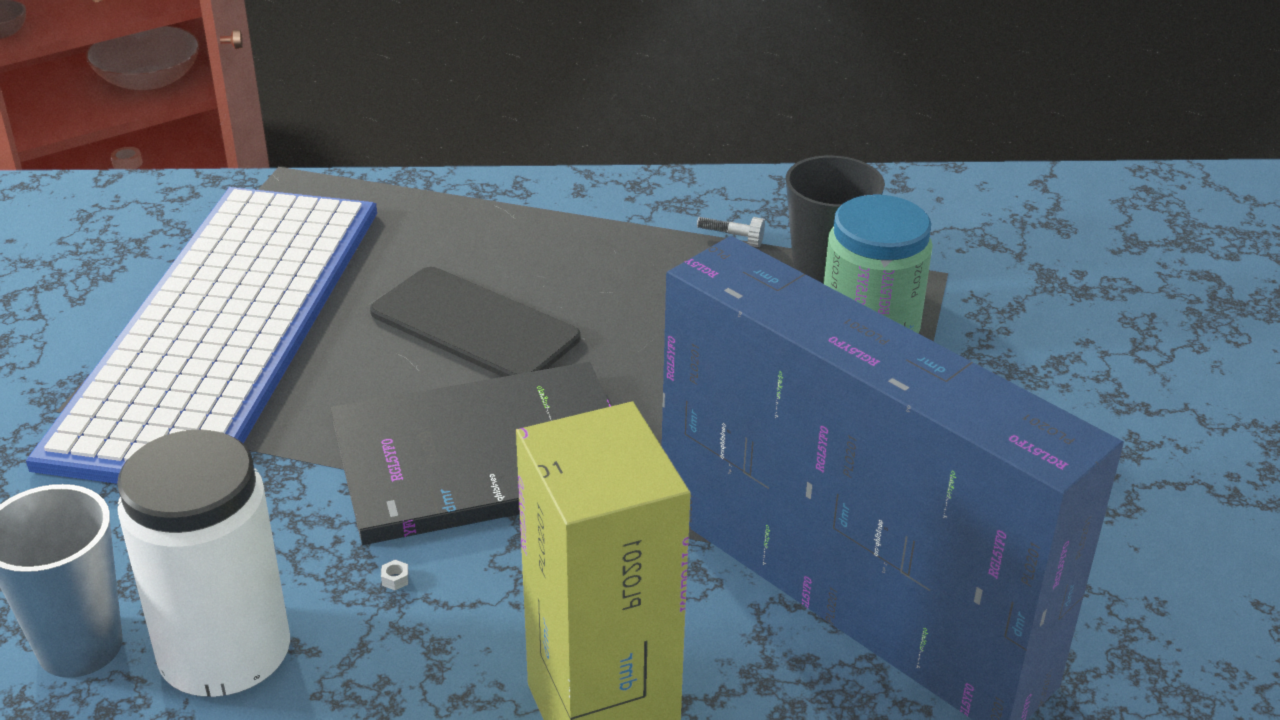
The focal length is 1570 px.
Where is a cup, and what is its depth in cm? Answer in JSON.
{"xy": [65, 591], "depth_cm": 86.5}
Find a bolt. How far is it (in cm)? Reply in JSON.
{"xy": [737, 228], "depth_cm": 128.1}
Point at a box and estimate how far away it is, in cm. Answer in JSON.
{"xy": [602, 567], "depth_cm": 76.7}
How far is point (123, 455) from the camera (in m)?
1.05
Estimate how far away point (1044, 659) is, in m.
0.87
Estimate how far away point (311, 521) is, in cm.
102.1
